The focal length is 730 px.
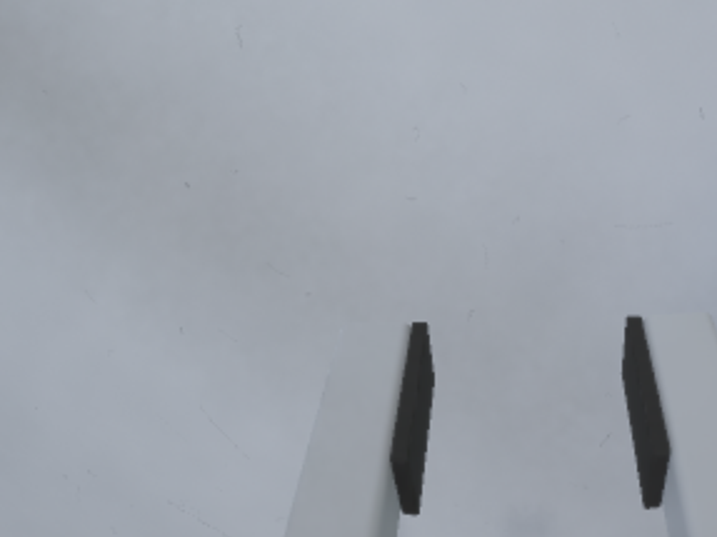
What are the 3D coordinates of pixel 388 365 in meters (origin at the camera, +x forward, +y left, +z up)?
(0.105, -0.004, -0.014)

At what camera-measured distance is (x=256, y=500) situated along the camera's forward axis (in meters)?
0.288

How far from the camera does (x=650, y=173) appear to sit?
0.595 ft

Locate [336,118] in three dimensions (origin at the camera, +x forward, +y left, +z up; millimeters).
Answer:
(189, 6, 39)

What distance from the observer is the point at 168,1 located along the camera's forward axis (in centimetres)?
17.9

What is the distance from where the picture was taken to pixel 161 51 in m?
0.187

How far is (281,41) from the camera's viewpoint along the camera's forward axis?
17.9cm

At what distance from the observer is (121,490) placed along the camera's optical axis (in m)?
0.304

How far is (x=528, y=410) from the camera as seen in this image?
0.236 meters

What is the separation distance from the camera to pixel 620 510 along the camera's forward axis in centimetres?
26.1

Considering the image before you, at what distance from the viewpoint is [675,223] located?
188 millimetres

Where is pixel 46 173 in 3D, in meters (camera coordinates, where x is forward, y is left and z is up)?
(0.217, 0.100, 0.026)
